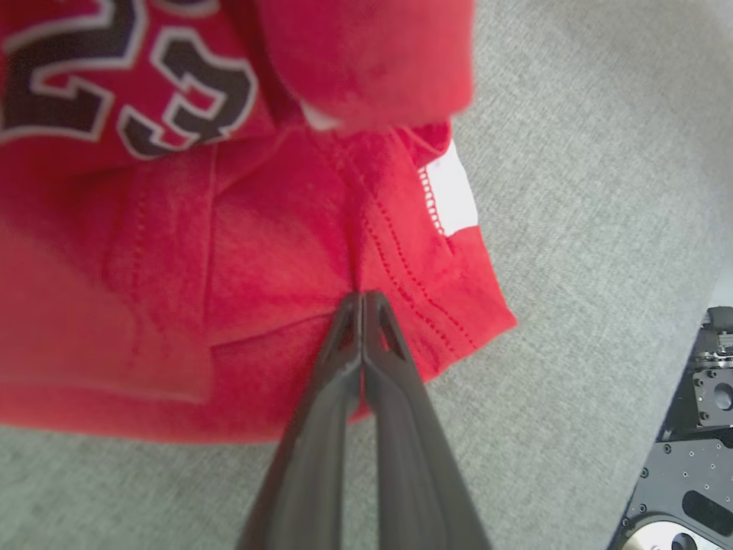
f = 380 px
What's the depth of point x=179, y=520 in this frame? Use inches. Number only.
3.5
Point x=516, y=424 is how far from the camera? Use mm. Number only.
109
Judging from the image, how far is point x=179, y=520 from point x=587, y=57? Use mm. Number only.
202
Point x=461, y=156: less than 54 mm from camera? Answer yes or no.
no
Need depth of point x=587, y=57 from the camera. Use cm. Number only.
14.1
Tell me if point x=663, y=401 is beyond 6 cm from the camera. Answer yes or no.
yes
